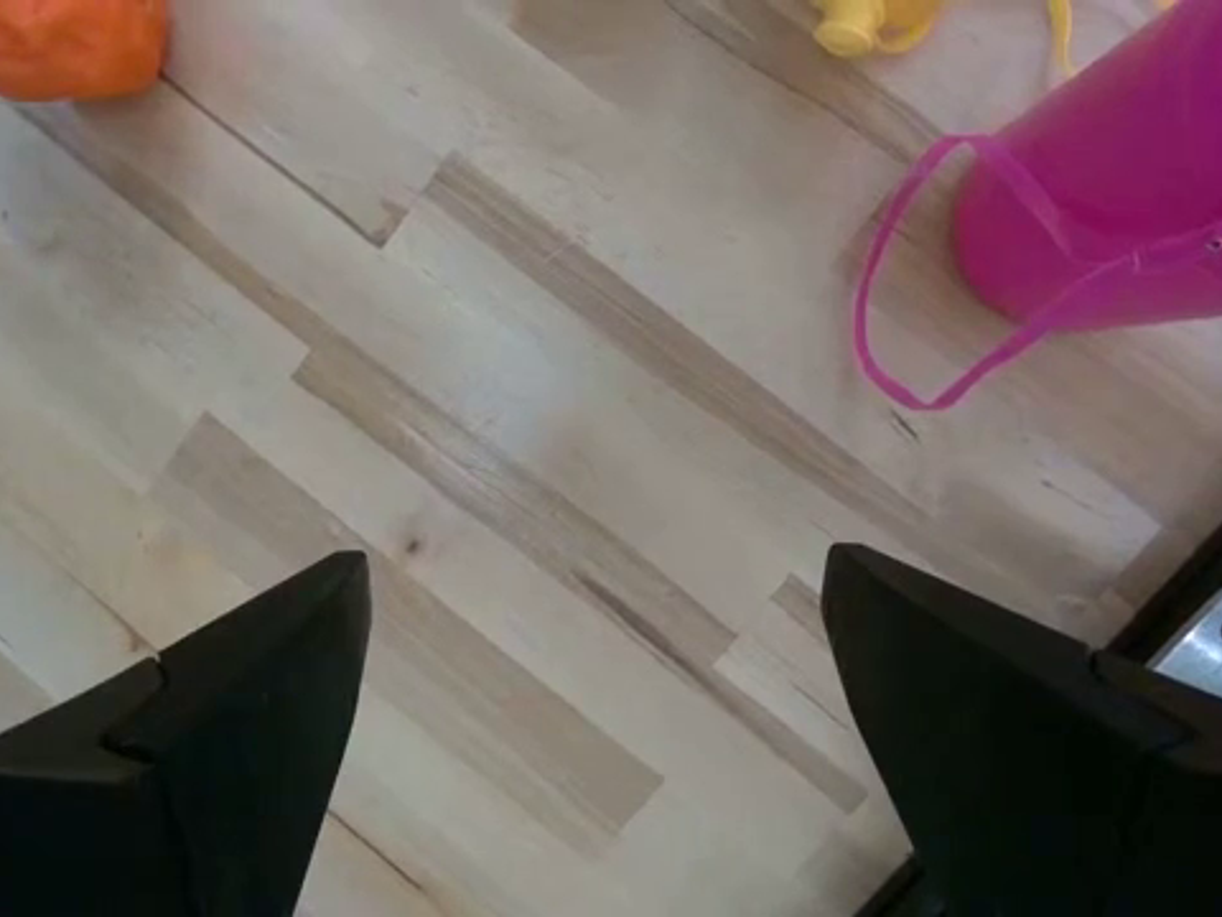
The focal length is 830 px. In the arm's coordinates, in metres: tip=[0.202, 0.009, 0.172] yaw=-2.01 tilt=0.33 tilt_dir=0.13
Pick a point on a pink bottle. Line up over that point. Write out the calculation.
Pink bottle: pixel (1179, 177)
Spot straight below the gripper: (667, 466)
Error right in the picture ≈ 0.099 m
Error up in the picture ≈ 0.067 m
Picture right, in the arm's axes = (cos(yaw), sin(yaw)) = (cos(-2.01), sin(-2.01)) = (-0.425, -0.905)
Picture up, in the arm's axes = (-sin(yaw), cos(yaw)) = (0.905, -0.425)
Move = error right · picture right + error up · picture up = 0.099 · (-0.425, -0.905) + 0.067 · (0.905, -0.425) = (0.019, -0.118) m
Target = tip + move = (0.202, 0.009) + (0.019, -0.118) = (0.221, -0.109) m
Length of the move = √(0.019² + (-0.118)²) = 0.120 m
Lined up before the move (within 0.02 m)? 0.120 ≥ 0.02, so no
